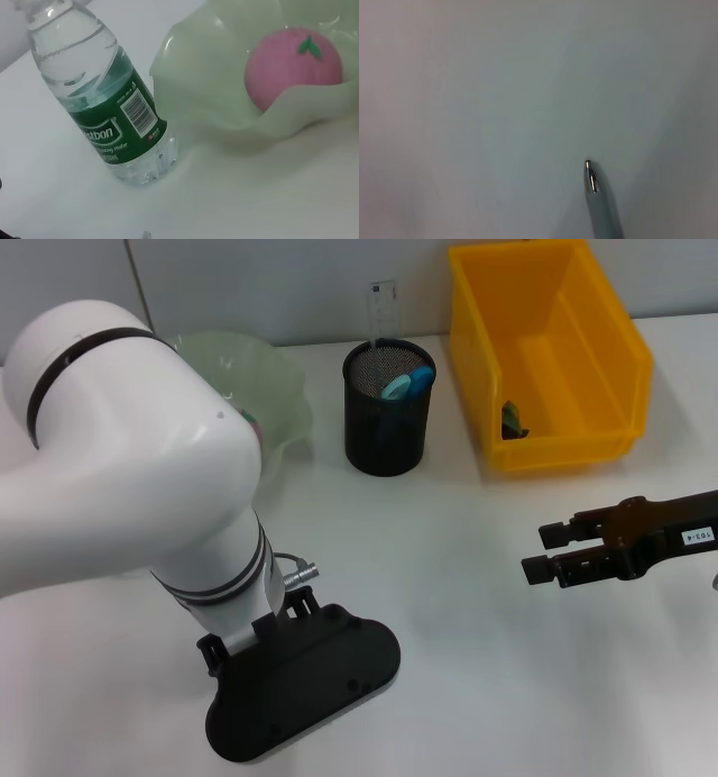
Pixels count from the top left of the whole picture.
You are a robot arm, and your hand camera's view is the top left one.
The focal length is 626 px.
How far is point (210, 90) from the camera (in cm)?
50.3
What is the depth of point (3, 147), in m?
0.658
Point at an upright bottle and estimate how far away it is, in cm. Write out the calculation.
Pixel: (91, 90)
Edge pixels: (55, 95), (123, 48)
Span in pixels = √((123 − 55)² + (95 − 48)²) = 83 px
Real span ≈ 5.8 cm
Distance from the camera = focal length × real span ÷ span in pixels = 626 × 5.8 ÷ 83 = 43.7 cm
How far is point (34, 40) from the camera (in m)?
0.425
